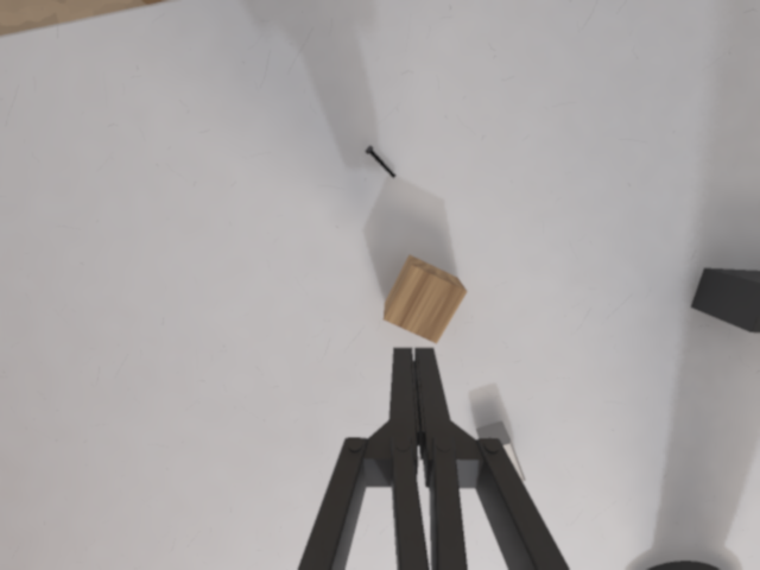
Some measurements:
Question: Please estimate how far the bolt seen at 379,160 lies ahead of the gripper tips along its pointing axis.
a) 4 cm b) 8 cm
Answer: b)

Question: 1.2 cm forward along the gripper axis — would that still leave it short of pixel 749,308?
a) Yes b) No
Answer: a)

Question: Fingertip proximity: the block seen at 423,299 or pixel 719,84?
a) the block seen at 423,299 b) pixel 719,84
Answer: a)

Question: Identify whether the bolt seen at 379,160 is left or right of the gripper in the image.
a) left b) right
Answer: a)

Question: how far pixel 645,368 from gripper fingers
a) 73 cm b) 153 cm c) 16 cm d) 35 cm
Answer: c)

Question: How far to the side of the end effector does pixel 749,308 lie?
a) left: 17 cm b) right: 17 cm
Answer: b)

